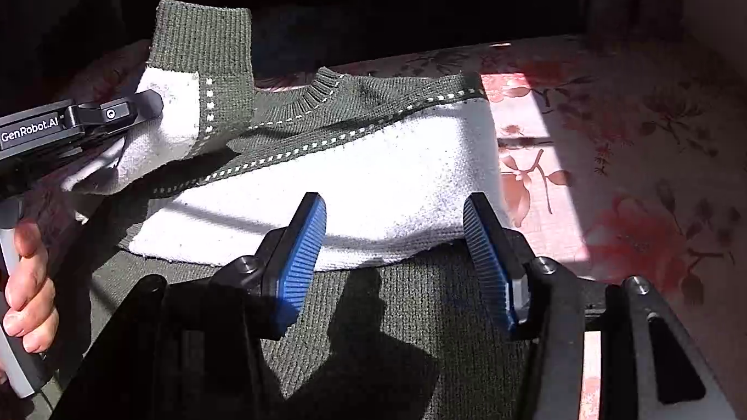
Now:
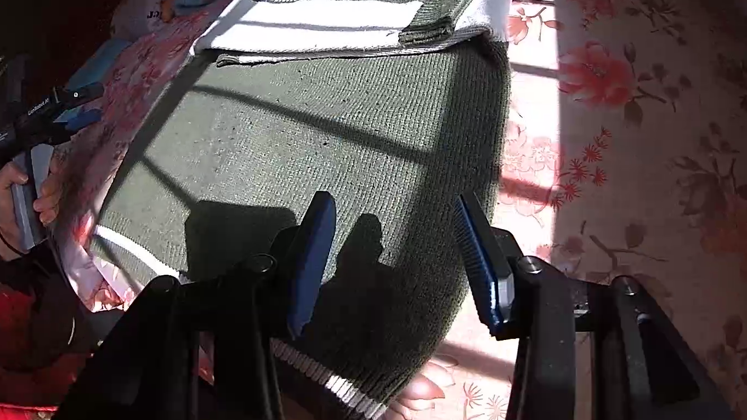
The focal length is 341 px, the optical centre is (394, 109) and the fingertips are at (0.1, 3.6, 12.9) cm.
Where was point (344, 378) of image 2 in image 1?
out of view
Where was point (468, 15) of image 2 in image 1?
[443, 197]
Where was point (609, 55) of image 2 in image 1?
[646, 211]
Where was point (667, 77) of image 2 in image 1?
[714, 217]
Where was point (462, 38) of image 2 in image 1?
[441, 241]
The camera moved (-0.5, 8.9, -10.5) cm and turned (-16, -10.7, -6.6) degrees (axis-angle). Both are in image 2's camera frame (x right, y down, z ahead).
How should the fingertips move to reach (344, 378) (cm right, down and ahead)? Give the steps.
In image 1: out of view, so can't triangulate
Depth by eye ≈ 13.6 cm
Right of the camera ≈ -2.7 cm
Down from the camera ≈ 14.1 cm
From the fingertips = (right, down, depth) - fingertips = (-2.7, 14.1, 13.6) - (0.1, 3.6, 12.9) = (-2.8, 10.5, 0.7) cm
Is that point where the fingertips would close? no
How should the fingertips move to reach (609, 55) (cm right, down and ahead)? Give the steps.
In image 1: (646, 211)
Lens distortion: too large to triangulate
Depth by eye ≈ 25.6 cm
Right of the camera ≈ 19.0 cm
Down from the camera ≈ -4.8 cm
From the fingertips = (right, down, depth) - fingertips = (19.0, -4.8, 25.6) - (0.1, 3.6, 12.9) = (18.9, -8.4, 12.7) cm
Is that point where the fingertips would close? no
